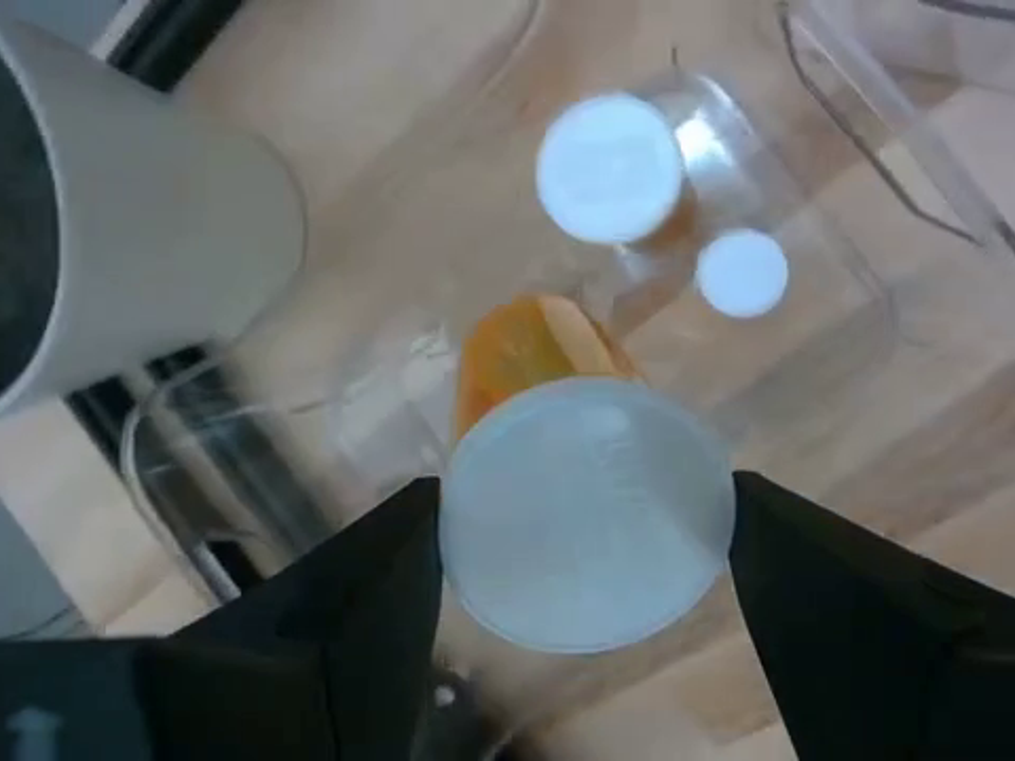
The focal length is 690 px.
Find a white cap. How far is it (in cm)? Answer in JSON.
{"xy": [574, 518], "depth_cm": 10.6}
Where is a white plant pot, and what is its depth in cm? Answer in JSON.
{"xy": [26, 212], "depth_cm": 20.4}
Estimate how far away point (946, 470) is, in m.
0.263
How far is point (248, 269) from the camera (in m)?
0.281
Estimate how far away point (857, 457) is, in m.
0.271
